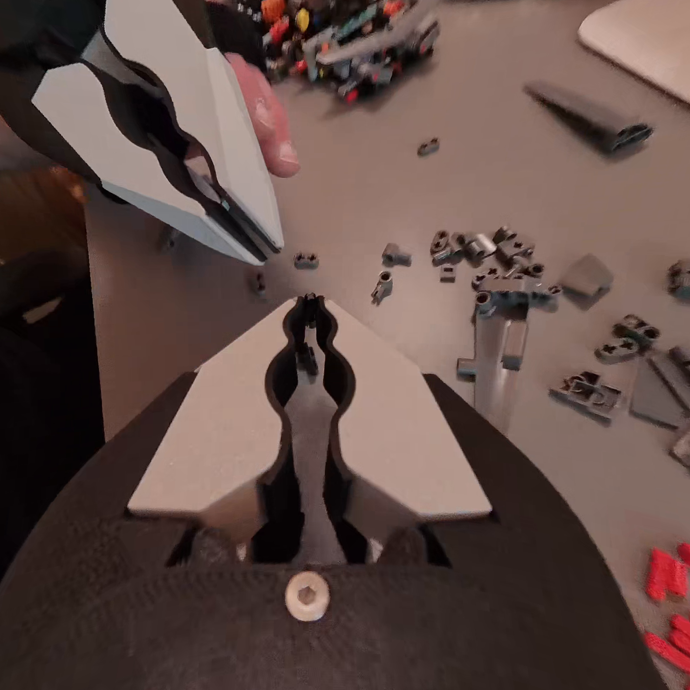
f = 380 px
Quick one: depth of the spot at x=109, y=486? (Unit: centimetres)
About 6.4 centimetres.

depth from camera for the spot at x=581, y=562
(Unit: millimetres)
About 61 millimetres.

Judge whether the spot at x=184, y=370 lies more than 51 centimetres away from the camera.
No.

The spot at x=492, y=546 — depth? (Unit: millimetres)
About 62 millimetres.

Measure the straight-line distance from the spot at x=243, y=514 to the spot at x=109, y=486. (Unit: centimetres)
About 2.5 centimetres.

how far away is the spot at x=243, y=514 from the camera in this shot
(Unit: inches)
About 2.6 inches.

